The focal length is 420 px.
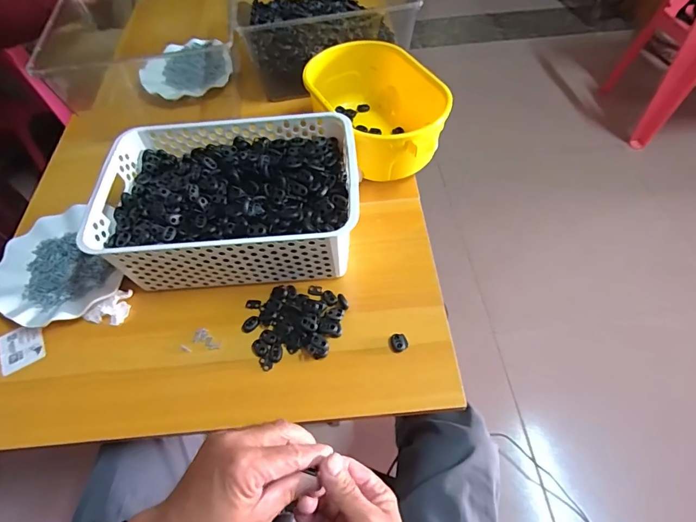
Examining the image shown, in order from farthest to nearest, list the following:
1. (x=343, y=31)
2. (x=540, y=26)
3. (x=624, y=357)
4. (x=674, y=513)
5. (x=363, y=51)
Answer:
(x=540, y=26)
(x=624, y=357)
(x=674, y=513)
(x=343, y=31)
(x=363, y=51)

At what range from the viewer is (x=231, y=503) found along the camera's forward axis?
0.30 metres

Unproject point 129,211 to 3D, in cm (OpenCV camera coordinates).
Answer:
(-27.3, -6.2, 52.2)

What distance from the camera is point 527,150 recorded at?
1.43m

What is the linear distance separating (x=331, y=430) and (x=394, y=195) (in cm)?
54.2

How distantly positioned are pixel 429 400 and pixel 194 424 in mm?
255

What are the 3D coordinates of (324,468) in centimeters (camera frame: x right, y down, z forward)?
(-1.9, 17.0, 34.3)

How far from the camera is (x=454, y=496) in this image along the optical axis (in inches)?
17.77

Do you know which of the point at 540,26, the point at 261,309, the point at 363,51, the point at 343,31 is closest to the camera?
the point at 261,309

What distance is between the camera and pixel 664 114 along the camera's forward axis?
1.23 meters

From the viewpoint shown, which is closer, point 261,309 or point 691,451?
point 261,309

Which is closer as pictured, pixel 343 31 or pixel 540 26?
pixel 343 31

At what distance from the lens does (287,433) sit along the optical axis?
0.36 meters

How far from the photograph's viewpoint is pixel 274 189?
532 mm

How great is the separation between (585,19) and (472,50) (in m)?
0.76

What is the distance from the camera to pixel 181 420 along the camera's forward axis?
17.93 inches

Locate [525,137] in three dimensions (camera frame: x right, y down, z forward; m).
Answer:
(0.614, -0.427, 1.448)

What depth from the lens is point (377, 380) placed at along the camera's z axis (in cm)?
46.5

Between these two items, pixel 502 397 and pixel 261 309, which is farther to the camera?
pixel 502 397

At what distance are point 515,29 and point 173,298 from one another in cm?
190.2

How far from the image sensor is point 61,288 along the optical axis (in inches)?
21.38

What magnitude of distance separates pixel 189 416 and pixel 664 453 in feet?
3.42

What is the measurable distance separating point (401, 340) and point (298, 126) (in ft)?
1.03
